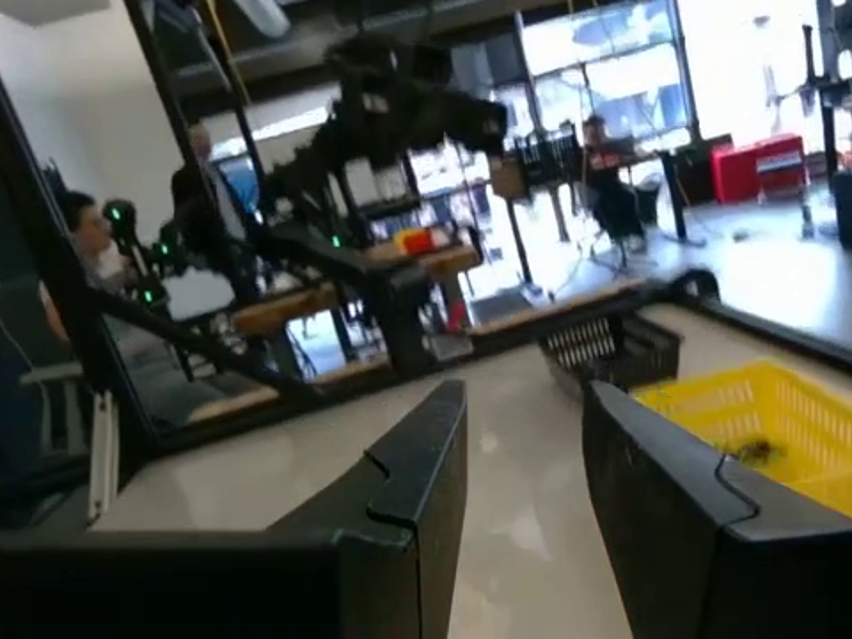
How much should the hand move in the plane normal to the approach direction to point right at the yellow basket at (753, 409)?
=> right 19.2 cm, down 15.8 cm
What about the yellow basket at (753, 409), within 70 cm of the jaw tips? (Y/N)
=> Y
